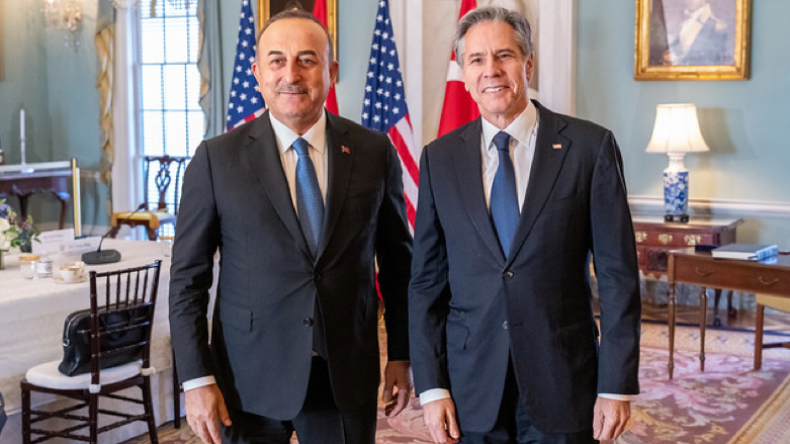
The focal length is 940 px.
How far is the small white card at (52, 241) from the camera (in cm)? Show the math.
Edge pixels: (31, 244), (74, 238)
Actual span ≈ 24.3 cm
Span in the image = √((74 - 31)² + (244 - 238)²) = 43 px
Depth = focal length × actual span / span in the image = 940 × 24.3 / 43 = 531.2 cm
